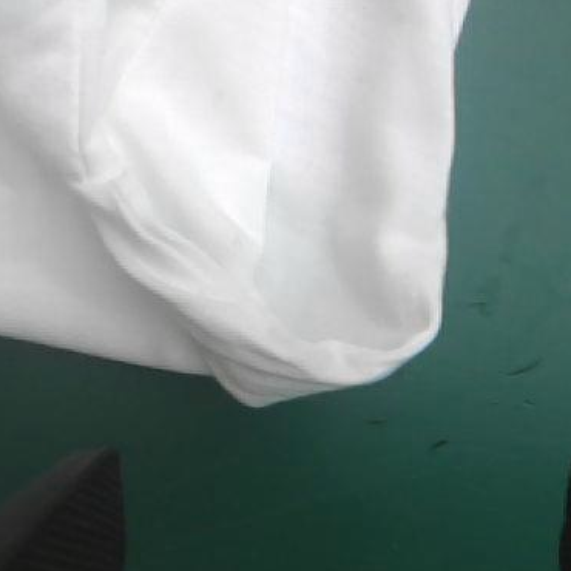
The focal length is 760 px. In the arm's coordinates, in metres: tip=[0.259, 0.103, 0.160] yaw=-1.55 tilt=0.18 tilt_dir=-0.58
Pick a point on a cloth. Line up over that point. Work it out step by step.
Cloth: pixel (181, 172)
Where the gripper would land: (315, 385)
Gap right in the image ≈ -0.030 m
Gap up in the image ≈ 0.051 m
Image right, in the arm's axes = (cos(yaw), sin(yaw)) = (cos(-1.55), sin(-1.55)) = (0.021, -1.000)
Image up, in the arm's axes = (-sin(yaw), cos(yaw)) = (1.000, 0.021)
Move = gap right × image right + gap up × image up = -0.030 × (0.021, -1.000) + 0.051 × (1.000, 0.021) = (0.050, 0.031) m
New position = tip + move = (0.259, 0.103) + (0.050, 0.031) = (0.309, 0.134) m
Length of the move = √(0.050² + 0.031²) = 0.059 m
Lined up before moving (within 0.02 m)? 0.059 ≥ 0.02, so no
